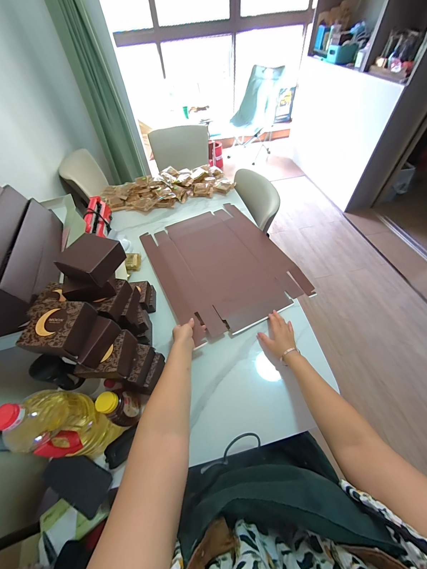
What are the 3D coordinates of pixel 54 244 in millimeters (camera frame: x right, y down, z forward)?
(-478, -120, 634)

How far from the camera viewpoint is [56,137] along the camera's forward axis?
1296 mm

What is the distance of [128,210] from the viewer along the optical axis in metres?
1.095

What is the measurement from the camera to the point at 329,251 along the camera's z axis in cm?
176.6

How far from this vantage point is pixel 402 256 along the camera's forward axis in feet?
5.740

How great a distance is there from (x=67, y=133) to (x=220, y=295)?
1681 millimetres

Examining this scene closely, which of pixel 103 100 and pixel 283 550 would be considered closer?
pixel 283 550

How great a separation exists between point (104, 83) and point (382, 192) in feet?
8.058

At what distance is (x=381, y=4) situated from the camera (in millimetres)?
1471

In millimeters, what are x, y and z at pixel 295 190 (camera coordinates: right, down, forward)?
(820, -941, 2114)

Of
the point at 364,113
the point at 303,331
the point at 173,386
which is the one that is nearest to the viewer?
the point at 173,386

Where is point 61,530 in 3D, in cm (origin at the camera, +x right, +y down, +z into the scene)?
(-35.4, 57.1, 49.2)

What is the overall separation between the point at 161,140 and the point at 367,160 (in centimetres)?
171.0

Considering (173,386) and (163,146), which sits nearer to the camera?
(173,386)

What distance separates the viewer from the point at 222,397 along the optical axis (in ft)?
1.830

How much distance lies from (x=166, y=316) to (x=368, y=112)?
2.265 m

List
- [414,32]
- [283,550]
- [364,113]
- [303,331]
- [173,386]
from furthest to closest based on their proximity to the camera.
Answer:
1. [364,113]
2. [414,32]
3. [303,331]
4. [173,386]
5. [283,550]

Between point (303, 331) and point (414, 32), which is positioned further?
point (414, 32)

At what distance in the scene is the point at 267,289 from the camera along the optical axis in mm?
740

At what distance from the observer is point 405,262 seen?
5.678 ft

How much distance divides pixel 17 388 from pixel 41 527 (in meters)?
0.362

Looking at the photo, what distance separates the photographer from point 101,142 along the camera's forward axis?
1.589 meters

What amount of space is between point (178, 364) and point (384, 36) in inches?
98.98
